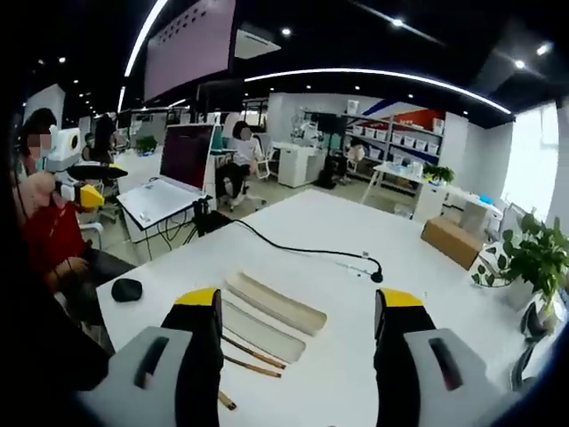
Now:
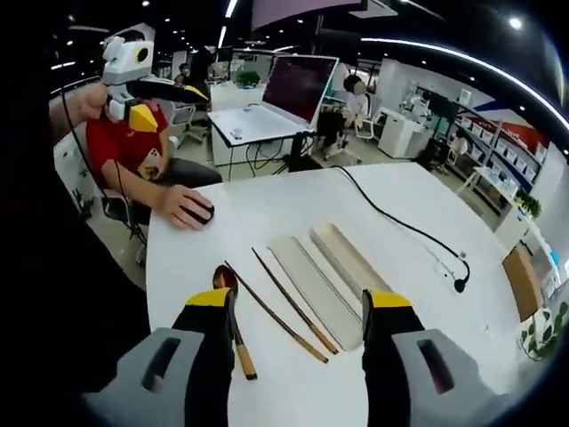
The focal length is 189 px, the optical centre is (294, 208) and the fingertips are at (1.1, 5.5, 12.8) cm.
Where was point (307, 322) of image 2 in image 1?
[249, 352]
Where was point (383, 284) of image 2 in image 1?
[300, 304]
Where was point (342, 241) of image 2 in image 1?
[252, 283]
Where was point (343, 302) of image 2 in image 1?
[272, 329]
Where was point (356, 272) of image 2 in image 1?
[272, 304]
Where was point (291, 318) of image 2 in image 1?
[236, 353]
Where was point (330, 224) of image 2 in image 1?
[239, 273]
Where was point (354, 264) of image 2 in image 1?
[268, 298]
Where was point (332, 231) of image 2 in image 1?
[241, 278]
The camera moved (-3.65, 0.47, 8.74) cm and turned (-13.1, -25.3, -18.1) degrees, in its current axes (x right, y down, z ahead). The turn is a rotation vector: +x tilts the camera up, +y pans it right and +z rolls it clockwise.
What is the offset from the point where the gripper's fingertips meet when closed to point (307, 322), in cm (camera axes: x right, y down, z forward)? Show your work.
In image 1: (249, 352)
Lens distortion: too large to triangulate
Depth by eye ~ 24.4 cm
Right of the camera ~ 1.9 cm
Down from the camera ~ 17.1 cm
Offset = (right, down, depth) - fingertips = (1.9, 17.1, 24.4) - (1.1, 5.5, 12.8) = (0.8, 11.6, 11.6) cm
If I closed now, would that point be between the fingertips? no
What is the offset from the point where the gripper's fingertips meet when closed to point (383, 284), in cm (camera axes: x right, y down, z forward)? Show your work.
In image 1: (300, 304)
Lens distortion: too large to triangulate
Depth by eye ~ 28.5 cm
Right of the camera ~ 15.7 cm
Down from the camera ~ 13.4 cm
Offset = (right, down, depth) - fingertips = (15.7, 13.4, 28.5) - (1.1, 5.5, 12.8) = (14.6, 7.9, 15.7) cm
If I closed now, would that point be between the fingertips? no
